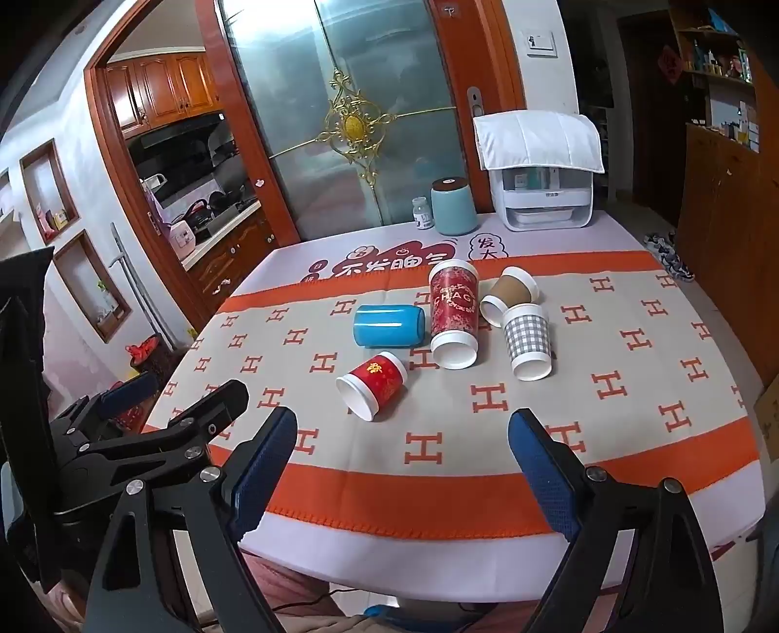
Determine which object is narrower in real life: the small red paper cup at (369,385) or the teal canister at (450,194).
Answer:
small red paper cup
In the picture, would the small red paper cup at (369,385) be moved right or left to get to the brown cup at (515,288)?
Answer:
right
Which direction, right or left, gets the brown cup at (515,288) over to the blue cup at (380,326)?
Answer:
left
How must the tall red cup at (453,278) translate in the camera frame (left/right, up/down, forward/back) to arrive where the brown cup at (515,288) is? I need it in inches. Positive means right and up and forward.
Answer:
(3.8, -0.7, -0.8)
